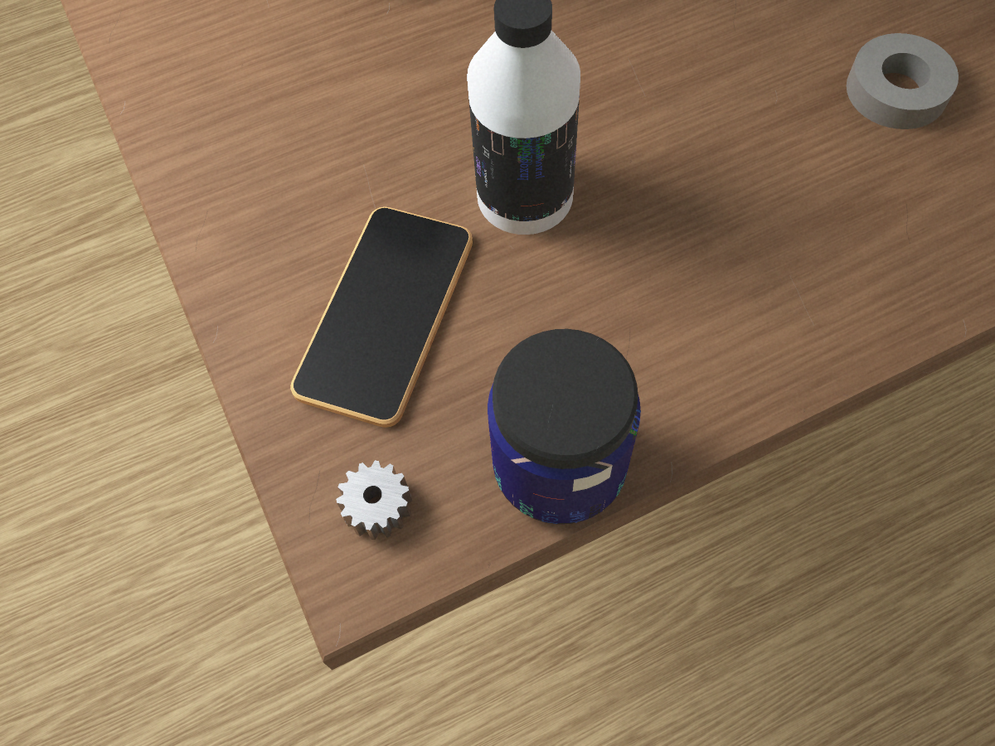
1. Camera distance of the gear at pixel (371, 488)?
The gear at pixel (371, 488) appears at a camera distance of 53.5 centimeters.
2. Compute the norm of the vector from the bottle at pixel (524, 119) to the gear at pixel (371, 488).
The bottle at pixel (524, 119) and the gear at pixel (371, 488) are 21.9 centimeters apart.
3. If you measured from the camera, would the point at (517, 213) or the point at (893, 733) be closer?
Between the point at (517, 213) and the point at (893, 733), the one closer to the camera is the point at (517, 213).
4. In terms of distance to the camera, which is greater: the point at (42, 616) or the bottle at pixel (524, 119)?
Of the point at (42, 616) and the bottle at pixel (524, 119), the one with the larger depth is the point at (42, 616).
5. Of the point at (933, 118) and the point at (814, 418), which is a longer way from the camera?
Of the pair the point at (933, 118) and the point at (814, 418), the one farther out is the point at (933, 118).
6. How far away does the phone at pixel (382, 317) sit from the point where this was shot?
In camera coordinates, the phone at pixel (382, 317) has a depth of 59.0 centimeters.
